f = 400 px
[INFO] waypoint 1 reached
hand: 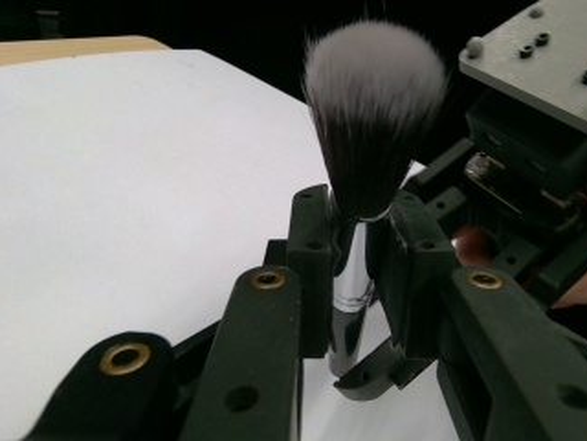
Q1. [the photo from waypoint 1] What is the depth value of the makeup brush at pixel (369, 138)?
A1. about 0.067 m

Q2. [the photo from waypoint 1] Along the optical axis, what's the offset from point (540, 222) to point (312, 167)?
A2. about 0.253 m

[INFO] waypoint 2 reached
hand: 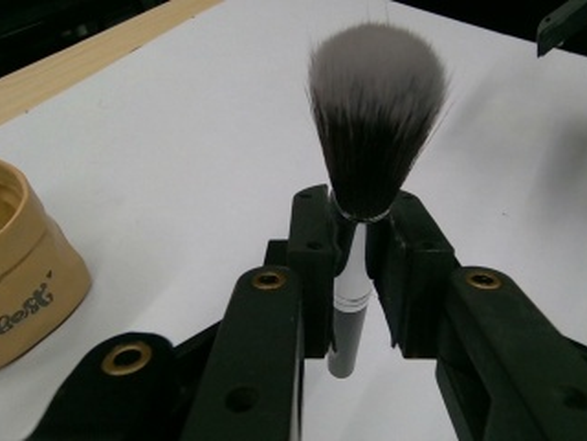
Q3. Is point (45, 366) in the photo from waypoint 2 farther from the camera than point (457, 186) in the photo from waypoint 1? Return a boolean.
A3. true

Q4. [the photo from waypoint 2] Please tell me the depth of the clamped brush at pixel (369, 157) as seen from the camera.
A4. about 0.070 m

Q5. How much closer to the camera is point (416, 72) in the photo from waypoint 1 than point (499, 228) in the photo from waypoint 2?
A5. 0.207 m

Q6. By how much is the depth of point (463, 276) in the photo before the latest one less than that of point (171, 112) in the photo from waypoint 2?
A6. 0.277 m

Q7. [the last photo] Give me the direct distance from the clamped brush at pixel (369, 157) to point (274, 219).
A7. about 0.207 m

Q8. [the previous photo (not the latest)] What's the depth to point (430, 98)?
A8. about 0.064 m

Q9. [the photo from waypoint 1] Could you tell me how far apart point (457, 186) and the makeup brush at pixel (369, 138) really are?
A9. about 0.136 m

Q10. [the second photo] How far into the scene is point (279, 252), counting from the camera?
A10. about 0.096 m

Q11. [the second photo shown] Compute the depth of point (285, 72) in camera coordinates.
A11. about 0.392 m

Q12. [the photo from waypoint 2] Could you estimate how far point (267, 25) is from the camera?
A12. about 0.452 m

